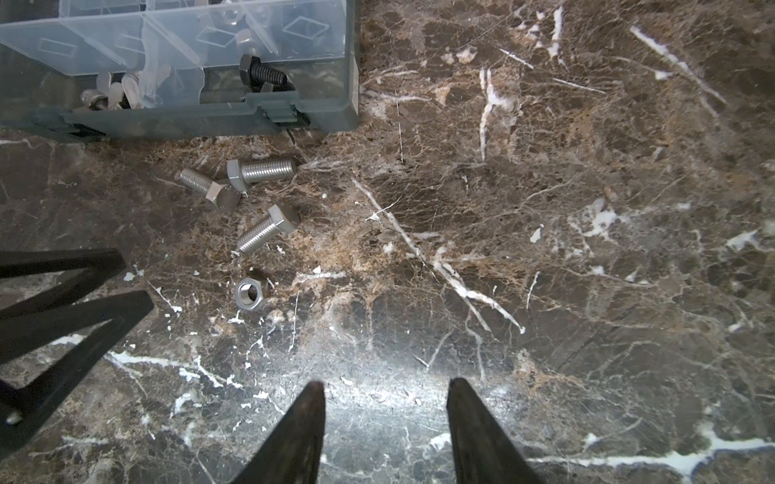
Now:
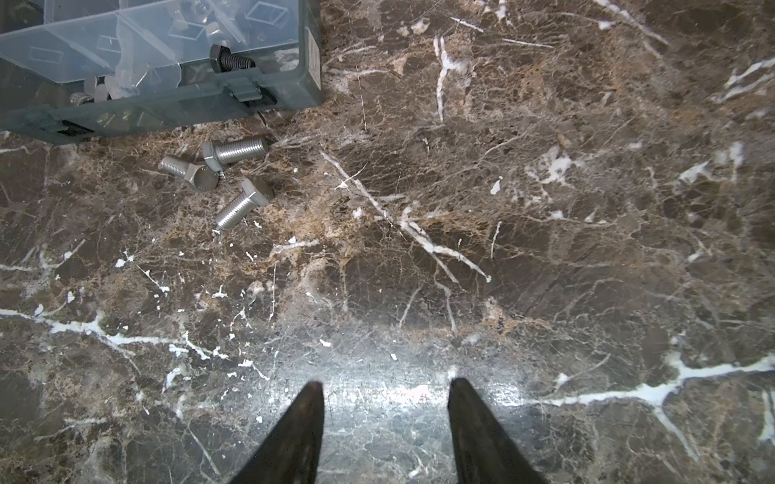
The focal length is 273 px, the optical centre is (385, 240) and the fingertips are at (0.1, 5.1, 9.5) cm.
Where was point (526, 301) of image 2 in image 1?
[560, 357]
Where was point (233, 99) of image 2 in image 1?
[266, 119]
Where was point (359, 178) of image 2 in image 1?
[392, 211]
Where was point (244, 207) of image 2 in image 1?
[268, 232]
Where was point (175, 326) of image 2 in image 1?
[187, 350]
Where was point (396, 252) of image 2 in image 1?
[427, 293]
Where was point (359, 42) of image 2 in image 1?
[400, 64]
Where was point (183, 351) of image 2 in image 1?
[194, 377]
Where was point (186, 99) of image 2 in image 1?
[215, 115]
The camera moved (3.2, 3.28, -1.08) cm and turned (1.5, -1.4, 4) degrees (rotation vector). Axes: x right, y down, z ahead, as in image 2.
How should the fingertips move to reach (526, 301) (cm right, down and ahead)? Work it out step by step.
Match in image 1: (560, 357)
Lens distortion: small
With the camera's turn undone = (560, 357) rotated by (-1.5, 1.4, -4) degrees = (580, 354)
Shift in x = 580 - 526 = 54 px
Pixels from centre = 580 - 385 = 195 px
Depth = (focal length * move right - pixels from centre * move ahead) / shift = (273 * 3.2 - 195 * (-1.08)) / 54 = (873.6 - (-210.6)) / 54 = 1084.2 / 54 = 20.1 cm
Right of the camera ≈ 10.4 cm
Down from the camera ≈ 4.2 cm
From the fingertips = (right, down, depth) - fingertips = (10.4, 4.2, 20.1) - (0.1, 5.1, 9.5) = (10.3, -0.9, 10.6) cm
Would closing now pinch that exact spot? no
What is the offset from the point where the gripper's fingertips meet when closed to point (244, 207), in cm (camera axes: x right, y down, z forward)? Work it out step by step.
Match in image 1: (268, 232)
Lens distortion: small
With the camera's turn undone = (268, 232) rotated by (-1.5, 1.4, -4) degrees = (276, 247)
Shift in y = 247 - 207 = 40 px
Pixels from centre = 247 - 240 = 7 px
Depth = (focal length * move down - pixels from centre * move ahead) / shift = (273 * 3.28 - 7 * (-1.08)) / 40 = (895.44 - (-7.56)) / 40 = 903 / 40 = 22.6 cm
Right of the camera ≈ -11.8 cm
Down from the camera ≈ -2.5 cm
From the fingertips = (right, down, depth) - fingertips = (-11.8, -2.5, 22.6) - (0.1, 5.1, 9.5) = (-11.9, -7.6, 13.1) cm
Would closing now pinch that exact spot? no
